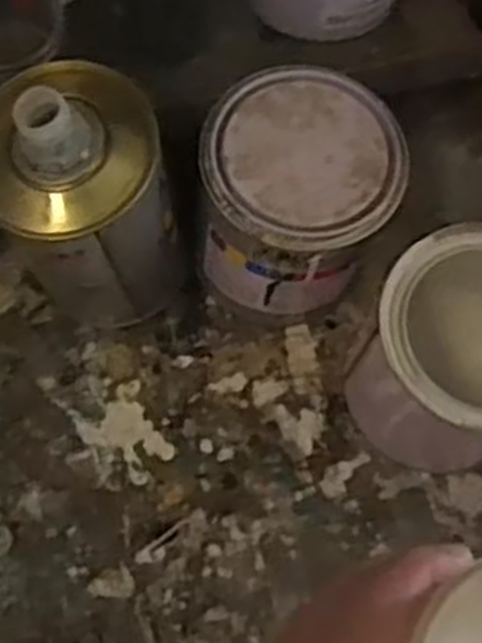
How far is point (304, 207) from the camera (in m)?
0.516
